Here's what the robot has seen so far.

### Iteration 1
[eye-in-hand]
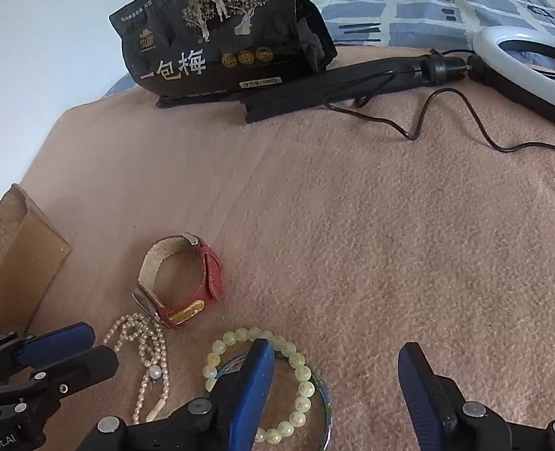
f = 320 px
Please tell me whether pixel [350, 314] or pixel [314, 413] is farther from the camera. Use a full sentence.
Depth comparison of pixel [350, 314] and pixel [314, 413]: the farther is pixel [350, 314].
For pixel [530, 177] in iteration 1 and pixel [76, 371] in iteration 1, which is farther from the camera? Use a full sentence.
Of the pair pixel [530, 177] in iteration 1 and pixel [76, 371] in iteration 1, the one farther out is pixel [530, 177] in iteration 1.

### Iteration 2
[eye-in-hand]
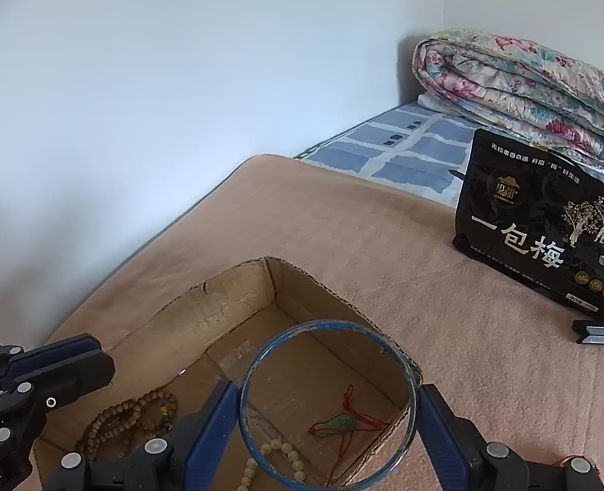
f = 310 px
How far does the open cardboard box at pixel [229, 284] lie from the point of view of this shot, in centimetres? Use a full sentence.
The photo places the open cardboard box at pixel [229, 284] at a depth of 25.5 cm.
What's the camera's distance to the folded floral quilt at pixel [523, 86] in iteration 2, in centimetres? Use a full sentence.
The folded floral quilt at pixel [523, 86] in iteration 2 lies at roughly 65.2 cm from the camera.
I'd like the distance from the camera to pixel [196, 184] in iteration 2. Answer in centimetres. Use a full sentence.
Pixel [196, 184] in iteration 2 appears at a camera distance of 45.9 cm.
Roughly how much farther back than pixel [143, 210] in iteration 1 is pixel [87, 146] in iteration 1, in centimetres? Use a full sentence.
The depth offset of pixel [87, 146] in iteration 1 relative to pixel [143, 210] in iteration 1 is 14.7 cm.
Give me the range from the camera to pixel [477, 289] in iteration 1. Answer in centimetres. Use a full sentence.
The camera's distance to pixel [477, 289] in iteration 1 comes out to 13.9 cm.
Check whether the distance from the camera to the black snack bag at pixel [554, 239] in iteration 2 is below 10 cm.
No
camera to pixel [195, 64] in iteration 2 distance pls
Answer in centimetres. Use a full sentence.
Measured from the camera, pixel [195, 64] in iteration 2 is 37.6 cm away.
